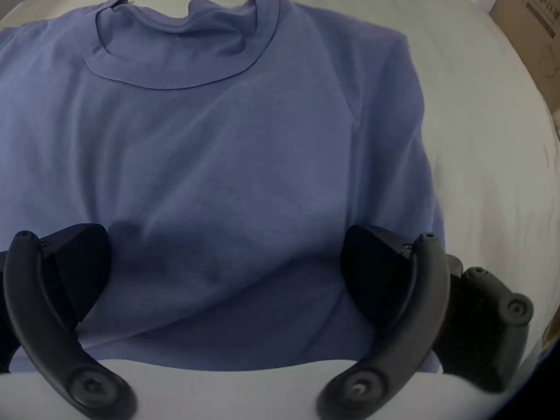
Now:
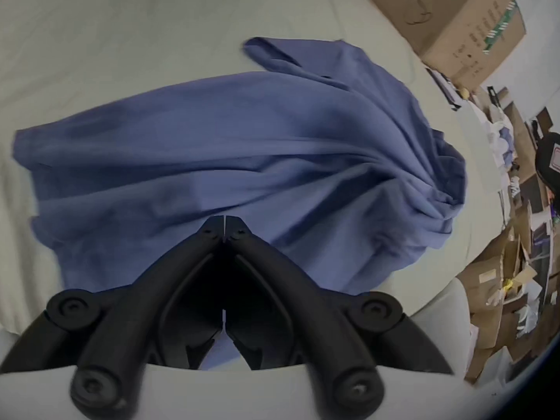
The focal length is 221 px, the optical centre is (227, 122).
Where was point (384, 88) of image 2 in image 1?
out of view
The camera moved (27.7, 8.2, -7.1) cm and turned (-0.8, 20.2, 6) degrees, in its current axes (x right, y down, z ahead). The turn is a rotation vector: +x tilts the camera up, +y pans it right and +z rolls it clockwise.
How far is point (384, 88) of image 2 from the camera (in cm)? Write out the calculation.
Match in image 1: out of view, so can't triangulate
Estimated depth: about 32.6 cm
